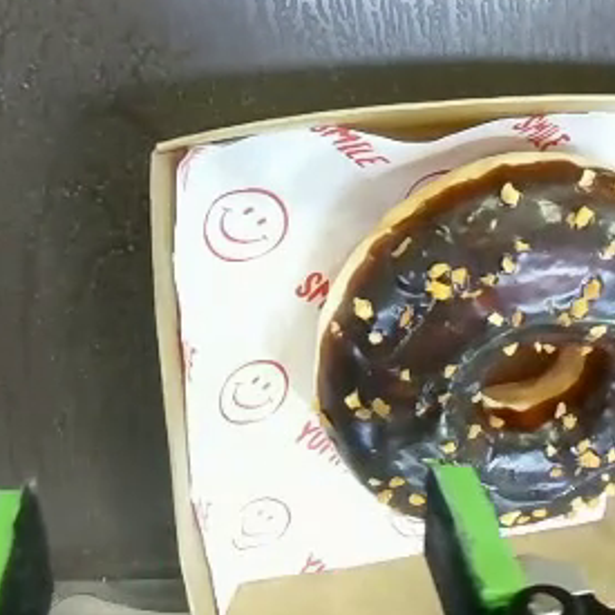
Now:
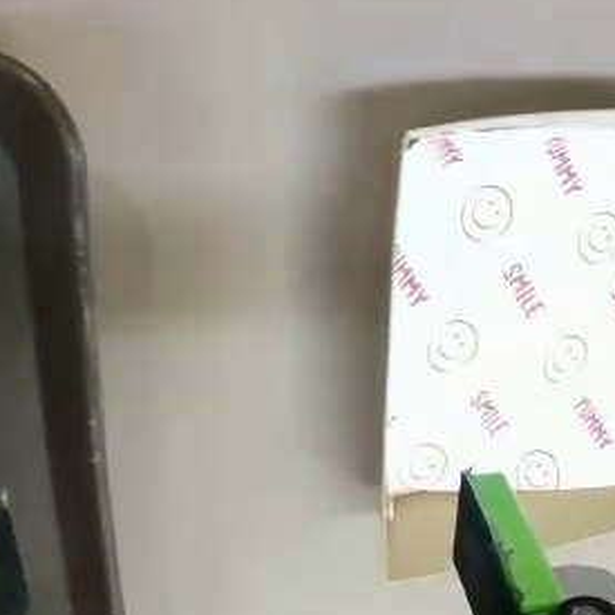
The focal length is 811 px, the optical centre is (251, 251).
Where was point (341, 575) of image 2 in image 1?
out of view
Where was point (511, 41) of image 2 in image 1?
out of view
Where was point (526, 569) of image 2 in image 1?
on the gripper
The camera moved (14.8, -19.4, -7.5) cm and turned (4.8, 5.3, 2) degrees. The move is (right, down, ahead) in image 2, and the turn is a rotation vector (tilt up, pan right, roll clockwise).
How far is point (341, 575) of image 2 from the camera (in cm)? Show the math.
Match in image 1: out of view, so can't triangulate
Estimated depth ≈ 27.3 cm
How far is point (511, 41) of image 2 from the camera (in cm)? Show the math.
Match in image 1: out of view, so can't triangulate
Estimated depth ≈ 22.6 cm
